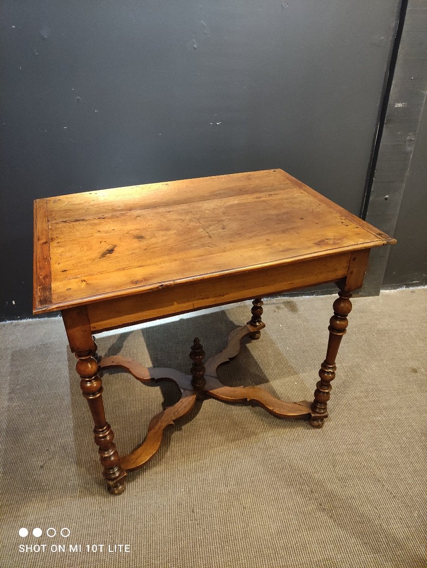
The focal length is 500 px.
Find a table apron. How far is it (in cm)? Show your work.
Position in the image: (215, 292)
Edge pixels: (88, 319), (363, 251)
Span in pixels = sqrt((363 - 88)^2 + (319 - 251)^2) = 283 px
Actual span ≈ 76.4 cm
Depth = focal length * actual span / span in pixels = 500 * 76.4 / 283 = 135.0 cm
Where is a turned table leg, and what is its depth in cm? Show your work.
Position in the image: (100, 420)
Edge pixels: (84, 351), (118, 494)
Span in pixels = sqrt((118 - 84)^2 + (494 - 351)^2) = 147 px
Actual span ≈ 42.7 cm
Depth = focal length * actual span / span in pixels = 500 * 42.7 / 147 = 145.2 cm
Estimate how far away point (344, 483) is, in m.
1.59
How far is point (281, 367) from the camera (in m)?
2.04
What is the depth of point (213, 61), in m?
1.91
